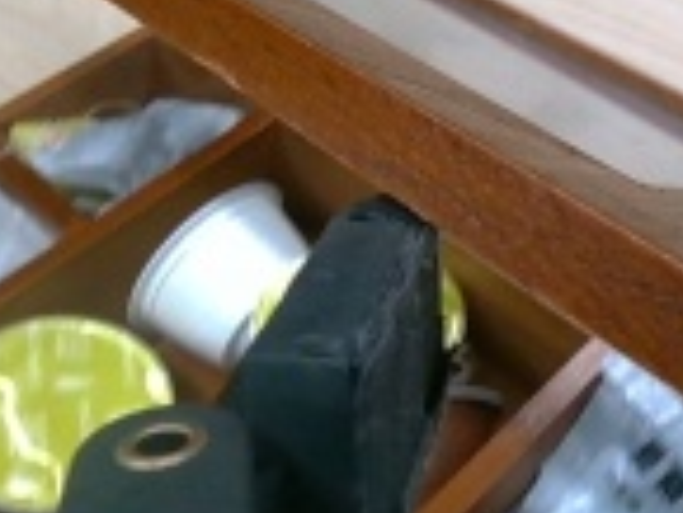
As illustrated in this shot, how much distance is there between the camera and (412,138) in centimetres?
9.1

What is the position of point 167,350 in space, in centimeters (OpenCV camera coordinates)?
(-4.4, 2.5, 29.1)

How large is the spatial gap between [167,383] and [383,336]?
213 millimetres

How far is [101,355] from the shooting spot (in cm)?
28.3

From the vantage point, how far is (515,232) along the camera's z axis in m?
0.08

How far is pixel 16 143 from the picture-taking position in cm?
32.3

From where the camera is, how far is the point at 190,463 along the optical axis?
0.07 meters

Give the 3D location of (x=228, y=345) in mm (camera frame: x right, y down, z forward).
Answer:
(-27, 23, 281)

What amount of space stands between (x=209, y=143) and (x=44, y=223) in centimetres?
4.8

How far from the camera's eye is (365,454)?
0.244 feet

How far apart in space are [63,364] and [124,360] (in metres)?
0.01

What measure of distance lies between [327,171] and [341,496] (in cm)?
22.6

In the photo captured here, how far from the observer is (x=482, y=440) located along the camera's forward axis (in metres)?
0.25

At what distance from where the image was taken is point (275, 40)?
100 mm

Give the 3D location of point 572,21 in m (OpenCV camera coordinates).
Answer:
(0.091, -0.093, 0.393)

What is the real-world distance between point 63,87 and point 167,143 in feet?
0.14

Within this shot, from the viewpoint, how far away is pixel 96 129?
0.31 meters
